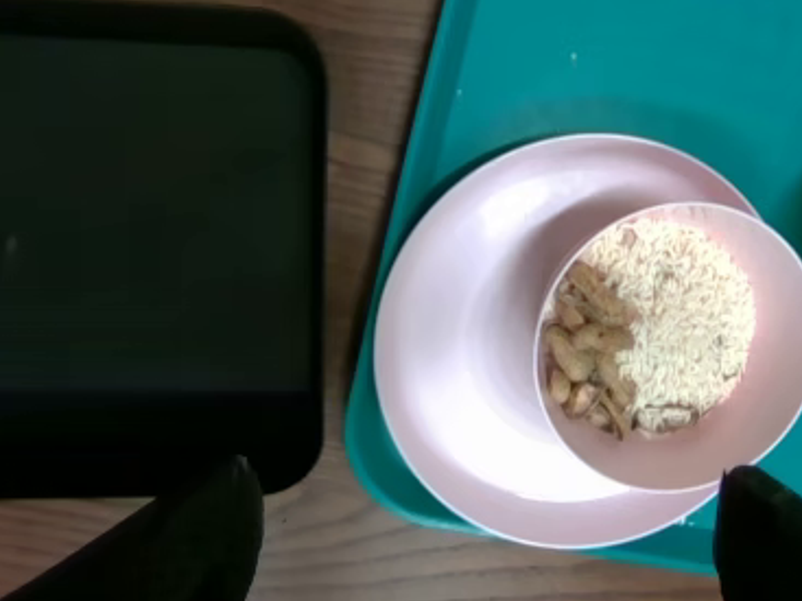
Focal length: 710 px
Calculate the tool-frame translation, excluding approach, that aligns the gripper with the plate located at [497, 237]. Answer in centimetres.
right: 0.3 centimetres and down: 5.9 centimetres

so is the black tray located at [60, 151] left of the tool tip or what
yes

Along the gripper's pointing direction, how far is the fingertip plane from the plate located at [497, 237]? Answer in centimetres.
about 20.3 centimetres

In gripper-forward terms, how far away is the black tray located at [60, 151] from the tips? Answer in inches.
about 8.0 inches

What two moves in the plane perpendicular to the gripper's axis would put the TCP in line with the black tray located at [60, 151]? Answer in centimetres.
left: 17.5 centimetres and down: 2.1 centimetres

